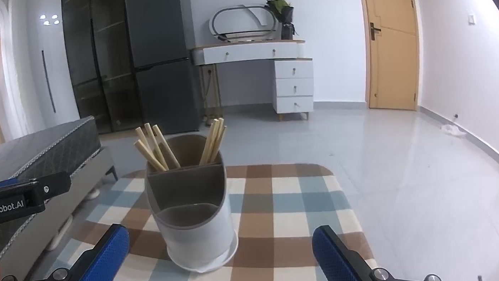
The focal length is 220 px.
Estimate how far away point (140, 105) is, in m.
1.81
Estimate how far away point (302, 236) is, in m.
0.34
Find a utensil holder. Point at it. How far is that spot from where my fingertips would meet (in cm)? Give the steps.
Where the fingertips would meet: pixel (223, 223), depth ≈ 12.9 cm
Utensil holder: pixel (192, 210), depth ≈ 27.3 cm
Ahead = object depth − fingertip depth = 27.3 − 12.9 = 14.4 cm
Right of the fingertips ≈ -3.8 cm
Down from the fingertips ≈ 2.5 cm
Straight-line distance = √(ahead² + right² + down²) = √(14.4² + (-3.8)² + 2.5²) = 15.1 cm
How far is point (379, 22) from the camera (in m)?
1.64
